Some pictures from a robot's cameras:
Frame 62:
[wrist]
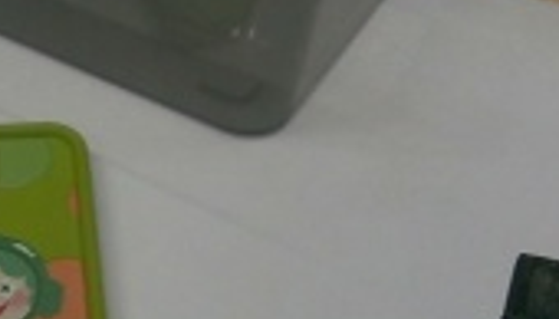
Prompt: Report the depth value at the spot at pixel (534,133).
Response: about 33.0 cm

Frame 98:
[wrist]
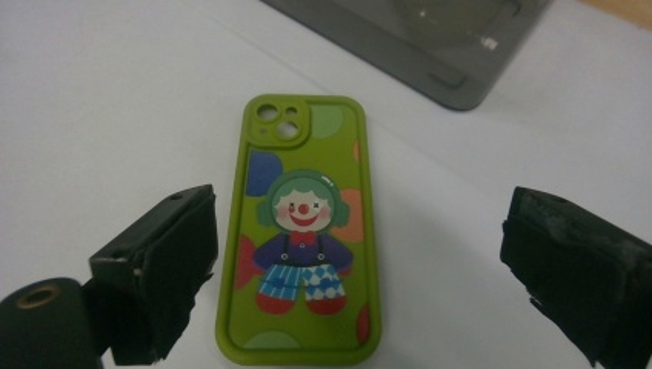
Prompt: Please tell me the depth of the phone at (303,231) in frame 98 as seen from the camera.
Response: about 17.3 cm

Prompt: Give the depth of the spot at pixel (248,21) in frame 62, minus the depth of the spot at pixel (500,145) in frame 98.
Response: 4.3 cm

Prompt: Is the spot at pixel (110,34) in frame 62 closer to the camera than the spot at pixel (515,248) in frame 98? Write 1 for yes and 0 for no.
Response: 0

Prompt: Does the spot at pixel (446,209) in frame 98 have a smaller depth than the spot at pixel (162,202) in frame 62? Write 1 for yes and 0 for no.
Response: 1

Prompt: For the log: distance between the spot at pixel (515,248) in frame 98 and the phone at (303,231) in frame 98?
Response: about 10.7 cm

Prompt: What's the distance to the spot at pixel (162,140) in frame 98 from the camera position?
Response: about 20.6 cm

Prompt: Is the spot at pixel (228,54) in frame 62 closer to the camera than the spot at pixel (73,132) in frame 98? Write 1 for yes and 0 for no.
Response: 0

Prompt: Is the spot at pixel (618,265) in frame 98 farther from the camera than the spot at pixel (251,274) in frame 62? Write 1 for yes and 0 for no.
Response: 0

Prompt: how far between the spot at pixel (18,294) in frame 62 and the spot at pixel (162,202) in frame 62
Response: about 7.1 cm

